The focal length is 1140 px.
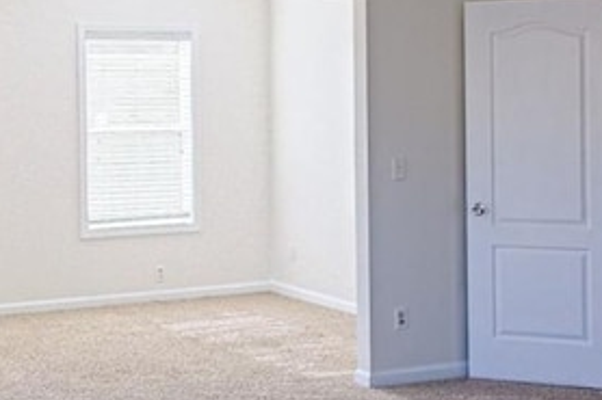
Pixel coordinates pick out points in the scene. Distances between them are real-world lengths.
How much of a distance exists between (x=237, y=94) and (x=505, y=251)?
3.29m

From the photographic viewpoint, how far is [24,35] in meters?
8.04

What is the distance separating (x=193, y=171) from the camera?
8796 millimetres

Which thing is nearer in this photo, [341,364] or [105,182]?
[341,364]

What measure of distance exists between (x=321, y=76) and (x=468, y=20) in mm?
2356

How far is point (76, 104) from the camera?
27.2 feet

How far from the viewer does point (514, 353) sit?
6308mm

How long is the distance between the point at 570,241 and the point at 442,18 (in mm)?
1346

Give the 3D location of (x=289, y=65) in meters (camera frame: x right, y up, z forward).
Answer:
(-0.09, 1.04, 8.85)

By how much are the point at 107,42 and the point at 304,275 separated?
2308 millimetres

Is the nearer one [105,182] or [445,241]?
[445,241]

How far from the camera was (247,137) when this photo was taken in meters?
9.02

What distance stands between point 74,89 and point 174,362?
8.30 ft

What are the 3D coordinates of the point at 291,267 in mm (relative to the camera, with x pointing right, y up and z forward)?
(-82, -513, 8929)

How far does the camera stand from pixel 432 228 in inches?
249

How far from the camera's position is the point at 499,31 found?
244 inches

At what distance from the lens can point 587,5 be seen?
19.8 ft

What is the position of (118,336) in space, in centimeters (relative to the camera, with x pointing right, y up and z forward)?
(-118, -88, 739)

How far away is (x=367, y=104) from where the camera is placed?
6.05 m

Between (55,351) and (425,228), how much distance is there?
2.38 m
